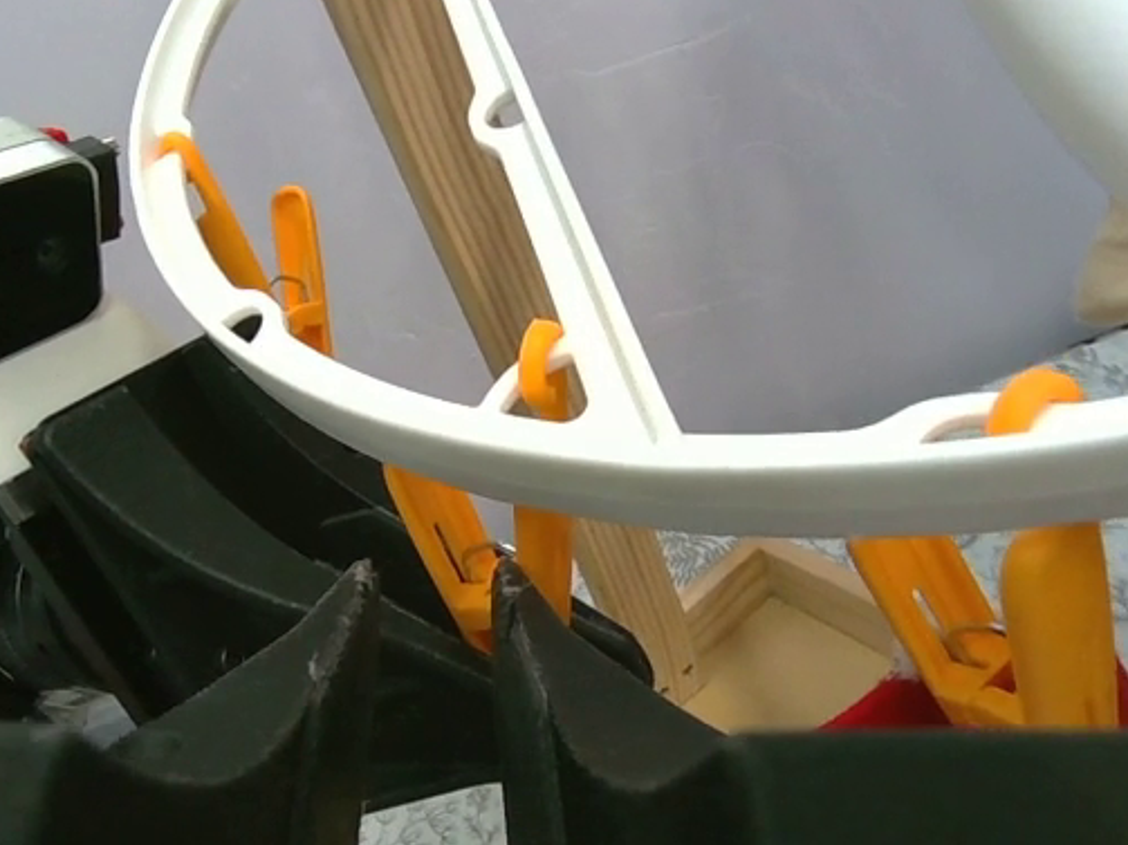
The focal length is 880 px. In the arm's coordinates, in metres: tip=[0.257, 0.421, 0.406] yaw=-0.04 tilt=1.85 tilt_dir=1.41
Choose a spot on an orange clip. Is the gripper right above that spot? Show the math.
Orange clip: at (310, 314)
Where the gripper would land: (466, 637)
Offset right in the picture: about -0.017 m
Offset up in the picture: about 0.062 m
Picture right, in the arm's axes = (cos(yaw), sin(yaw)) = (cos(-0.04), sin(-0.04)) = (0.999, -0.040)
Picture up, in the arm's axes = (-sin(yaw), cos(yaw)) = (0.040, 0.999)
Move = offset right * picture right + offset up * picture up = -0.017 * (0.999, -0.040) + 0.062 * (0.040, 0.999) = (-0.015, 0.063) m
New position = tip + move = (0.257, 0.421) + (-0.015, 0.063) = (0.242, 0.484) m
Length of the move = sqrt((-0.015)^2 + 0.063^2) = 0.065 m
Lined up (within 0.02 m)? 0.065 >= 0.02, so no
